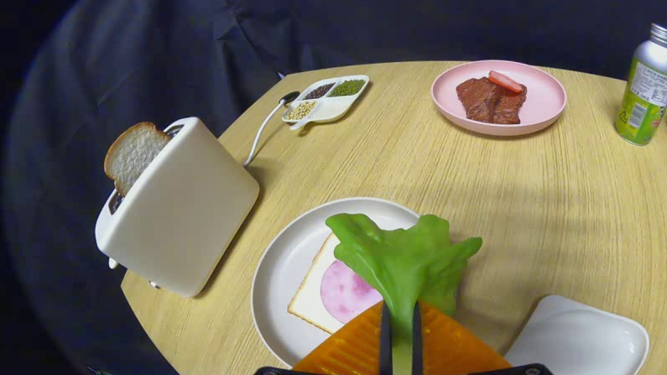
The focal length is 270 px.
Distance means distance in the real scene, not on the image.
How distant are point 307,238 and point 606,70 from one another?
65.6 cm

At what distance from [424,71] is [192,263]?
551 millimetres

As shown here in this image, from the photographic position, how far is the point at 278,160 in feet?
1.507

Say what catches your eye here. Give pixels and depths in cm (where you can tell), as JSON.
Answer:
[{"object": "toaster", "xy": [181, 207], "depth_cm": 29.2}, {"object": "bread slice", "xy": [131, 155]}, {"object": "white plate", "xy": [278, 274], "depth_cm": 27.8}, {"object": "leafy greens", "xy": [402, 259], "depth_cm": 15.6}]

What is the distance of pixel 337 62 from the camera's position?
837mm

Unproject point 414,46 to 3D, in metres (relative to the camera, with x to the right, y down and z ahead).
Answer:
(0.182, -0.418, 0.598)

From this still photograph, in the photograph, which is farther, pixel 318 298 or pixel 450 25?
pixel 450 25

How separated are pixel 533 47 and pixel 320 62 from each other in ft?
2.303

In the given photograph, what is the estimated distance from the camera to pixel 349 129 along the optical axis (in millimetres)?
436

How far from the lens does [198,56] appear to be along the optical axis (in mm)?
829

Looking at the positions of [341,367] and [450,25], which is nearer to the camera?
[341,367]

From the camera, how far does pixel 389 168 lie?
340 millimetres

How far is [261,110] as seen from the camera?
0.652 m

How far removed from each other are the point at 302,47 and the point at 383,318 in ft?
3.316

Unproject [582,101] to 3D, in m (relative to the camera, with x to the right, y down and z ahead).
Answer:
(0.364, -0.159, 0.269)

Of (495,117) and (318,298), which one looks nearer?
(318,298)

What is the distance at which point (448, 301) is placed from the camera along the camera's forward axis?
14.8 centimetres

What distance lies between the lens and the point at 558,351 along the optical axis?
0.119 m
